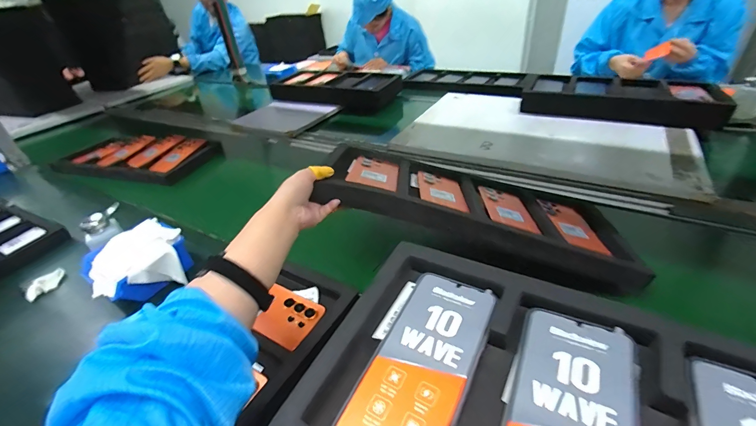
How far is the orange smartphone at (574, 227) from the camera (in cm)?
57.4
